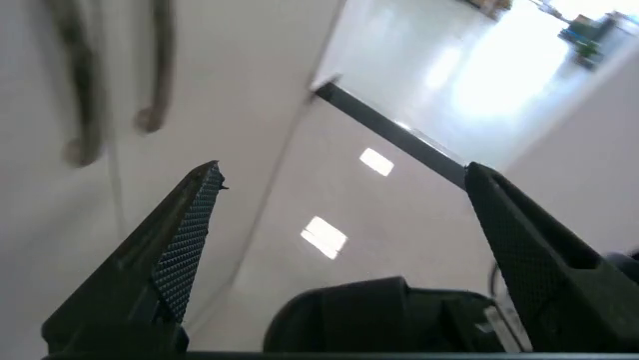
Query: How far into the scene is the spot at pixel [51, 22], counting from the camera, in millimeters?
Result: 106mm
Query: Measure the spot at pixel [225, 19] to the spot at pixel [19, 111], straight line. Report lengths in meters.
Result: 0.120m
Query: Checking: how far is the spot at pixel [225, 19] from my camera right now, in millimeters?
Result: 194mm
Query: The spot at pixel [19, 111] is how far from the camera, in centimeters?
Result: 11.2cm
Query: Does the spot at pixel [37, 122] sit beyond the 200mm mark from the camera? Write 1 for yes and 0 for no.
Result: 0
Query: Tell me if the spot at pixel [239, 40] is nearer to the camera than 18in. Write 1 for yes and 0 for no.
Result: 1
